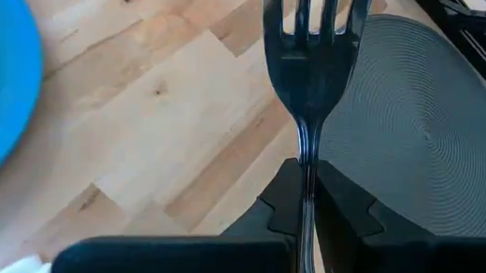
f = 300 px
Right now, the silver fork at x=307, y=46 is 45 millimeters from the gripper tips.
